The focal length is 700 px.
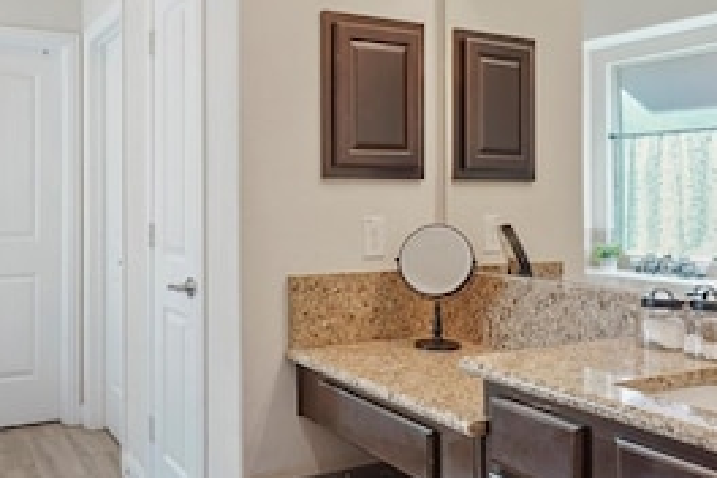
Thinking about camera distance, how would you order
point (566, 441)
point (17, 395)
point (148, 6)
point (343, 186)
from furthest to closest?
point (17, 395)
point (148, 6)
point (343, 186)
point (566, 441)

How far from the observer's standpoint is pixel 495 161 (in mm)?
2317

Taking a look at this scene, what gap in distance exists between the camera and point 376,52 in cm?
221

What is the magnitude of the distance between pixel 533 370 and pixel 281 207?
2.87ft

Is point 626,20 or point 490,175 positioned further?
point 490,175

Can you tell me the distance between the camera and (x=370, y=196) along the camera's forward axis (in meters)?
2.25

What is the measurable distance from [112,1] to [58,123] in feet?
2.92

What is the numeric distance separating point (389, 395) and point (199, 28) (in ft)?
4.20

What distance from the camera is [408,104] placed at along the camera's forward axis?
229 centimetres

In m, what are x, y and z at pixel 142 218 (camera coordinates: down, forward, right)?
(-0.09, 2.77, -0.90)

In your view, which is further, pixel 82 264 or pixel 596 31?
pixel 82 264

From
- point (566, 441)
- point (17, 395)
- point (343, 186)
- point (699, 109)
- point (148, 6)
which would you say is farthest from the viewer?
point (17, 395)

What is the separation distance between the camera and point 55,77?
361 cm

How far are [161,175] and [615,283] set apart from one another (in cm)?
155

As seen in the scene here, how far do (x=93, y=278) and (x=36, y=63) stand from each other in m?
1.22

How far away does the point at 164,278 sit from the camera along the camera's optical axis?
8.33 feet

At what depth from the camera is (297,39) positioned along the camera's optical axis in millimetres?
2063

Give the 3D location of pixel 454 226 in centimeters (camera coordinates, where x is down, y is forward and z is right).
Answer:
(-5, 237, 29)

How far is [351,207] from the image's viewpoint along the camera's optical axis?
7.26ft

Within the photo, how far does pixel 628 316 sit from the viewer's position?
75.2 inches

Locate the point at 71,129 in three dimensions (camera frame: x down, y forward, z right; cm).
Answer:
(-61, 359, -158)

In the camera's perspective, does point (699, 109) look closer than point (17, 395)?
Yes

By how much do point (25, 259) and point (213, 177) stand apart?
1997 mm
